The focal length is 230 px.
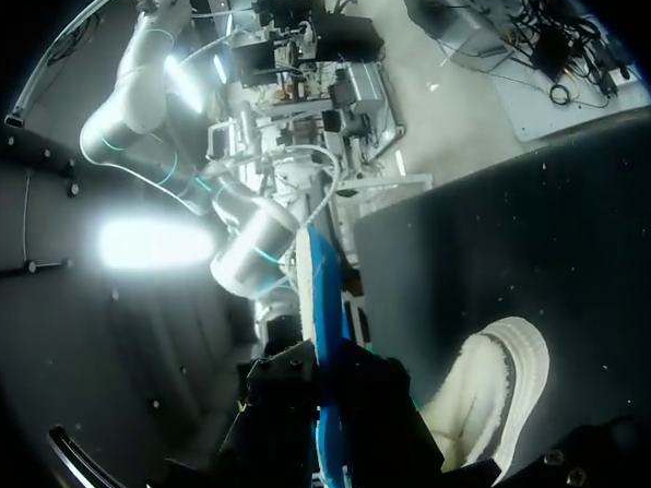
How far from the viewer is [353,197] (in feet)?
4.656

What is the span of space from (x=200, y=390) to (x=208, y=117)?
20.609ft

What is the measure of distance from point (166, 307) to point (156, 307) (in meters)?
0.391

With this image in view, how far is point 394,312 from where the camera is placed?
441 millimetres

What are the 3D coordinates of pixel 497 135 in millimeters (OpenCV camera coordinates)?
(739, -483, 711)

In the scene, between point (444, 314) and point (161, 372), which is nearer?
point (444, 314)

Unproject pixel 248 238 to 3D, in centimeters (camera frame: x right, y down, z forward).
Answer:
(-12.8, -1.0, 37.2)

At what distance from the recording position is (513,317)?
13.8 centimetres

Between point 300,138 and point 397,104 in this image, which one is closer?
point 397,104

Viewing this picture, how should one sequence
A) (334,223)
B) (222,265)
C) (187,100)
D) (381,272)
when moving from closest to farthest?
(222,265), (381,272), (334,223), (187,100)

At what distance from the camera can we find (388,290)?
46.2cm

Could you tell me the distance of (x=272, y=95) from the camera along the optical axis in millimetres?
4279

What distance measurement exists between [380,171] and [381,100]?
752 millimetres

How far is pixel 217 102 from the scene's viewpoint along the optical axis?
514.3 cm

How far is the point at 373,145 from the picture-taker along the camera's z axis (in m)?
1.984

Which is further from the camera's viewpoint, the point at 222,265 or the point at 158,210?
the point at 158,210

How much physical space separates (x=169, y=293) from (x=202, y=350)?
1.355 meters

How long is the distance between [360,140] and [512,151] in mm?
1781

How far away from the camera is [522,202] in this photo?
12.2 centimetres

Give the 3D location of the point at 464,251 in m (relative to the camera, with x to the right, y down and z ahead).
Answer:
(0.142, 0.006, 0.206)

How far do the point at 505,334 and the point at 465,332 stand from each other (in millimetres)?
100

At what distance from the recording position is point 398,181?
1.353m

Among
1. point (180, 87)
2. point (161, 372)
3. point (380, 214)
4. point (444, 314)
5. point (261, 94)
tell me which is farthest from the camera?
point (261, 94)
